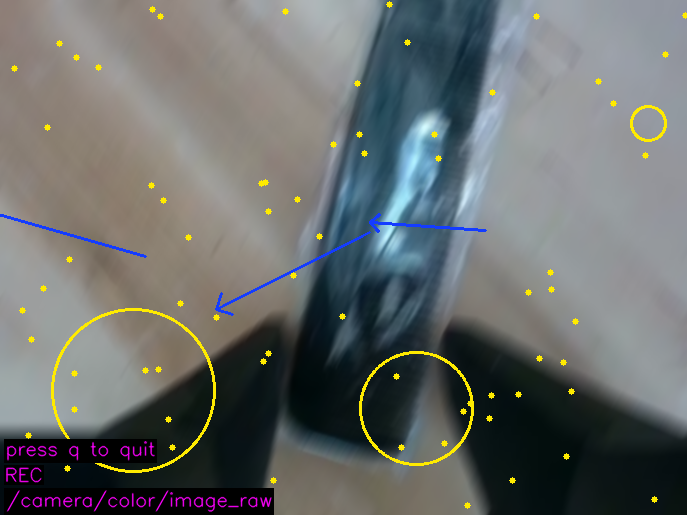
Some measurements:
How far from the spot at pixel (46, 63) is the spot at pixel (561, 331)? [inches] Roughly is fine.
4
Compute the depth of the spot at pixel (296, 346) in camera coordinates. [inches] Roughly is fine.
3
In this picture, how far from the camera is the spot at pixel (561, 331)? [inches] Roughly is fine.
4
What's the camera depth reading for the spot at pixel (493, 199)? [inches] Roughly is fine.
3
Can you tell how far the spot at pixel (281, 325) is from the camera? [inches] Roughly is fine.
3
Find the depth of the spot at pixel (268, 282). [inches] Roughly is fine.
3
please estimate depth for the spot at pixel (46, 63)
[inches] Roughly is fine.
4
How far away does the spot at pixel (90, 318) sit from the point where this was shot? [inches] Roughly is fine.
3
